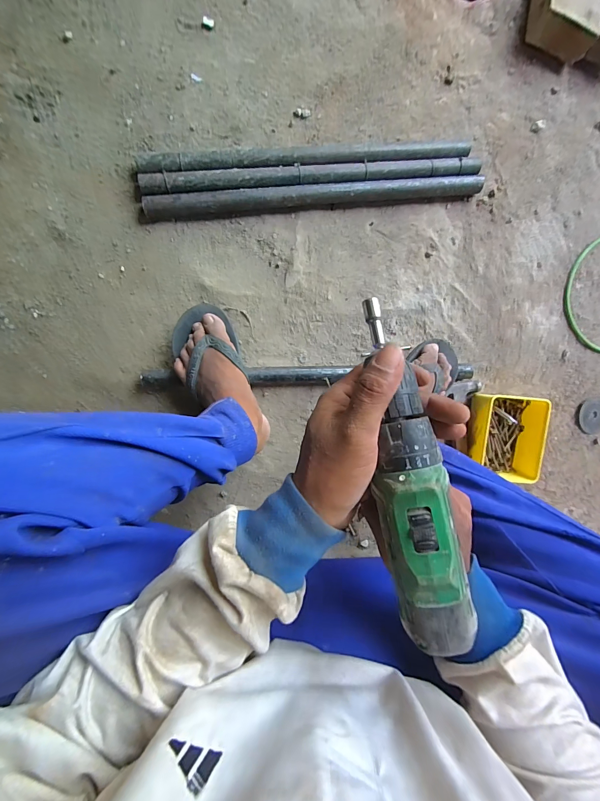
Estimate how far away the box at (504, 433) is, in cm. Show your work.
Endpoints: (513, 395), (513, 483)
True size ≈ 16.5 cm
Size in pixels = 483 - 395 = 88 px
Focal length ≈ 330 px
Distance from the camera = focal length × true size / size in pixels = 330 × 16.5 / 88 = 61.9 cm
